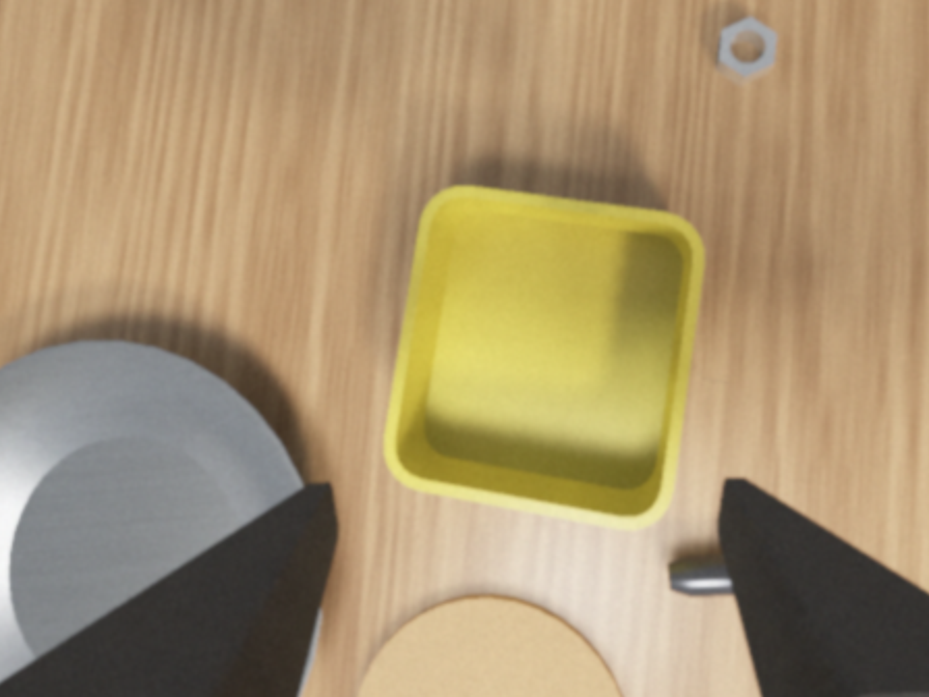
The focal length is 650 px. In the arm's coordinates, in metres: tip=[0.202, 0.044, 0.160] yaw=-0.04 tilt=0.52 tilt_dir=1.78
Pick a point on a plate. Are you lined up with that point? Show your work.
Plate: pixel (54, 515)
Spot straight below the gripper: (568, 419)
Offset right in the image ≈ -0.203 m
Offset up in the image ≈ -0.038 m
Image right, in the arm's axes = (cos(yaw), sin(yaw)) = (cos(-0.04), sin(-0.04)) = (0.999, -0.040)
Image up, in the arm's axes = (-sin(yaw), cos(yaw)) = (0.040, 0.999)
Move = offset right × image right + offset up × image up = -0.203 × (0.999, -0.040) + (-0.038) × (0.040, 0.999) = (-0.204, -0.030) m
Target = tip + move = (0.202, 0.044) + (-0.204, -0.030) = (-0.002, 0.014) m
Length of the move = √((-0.204)² + (-0.030)²) = 0.206 m
Lined up (within 0.02 m)? 0.206 ≥ 0.02, so no
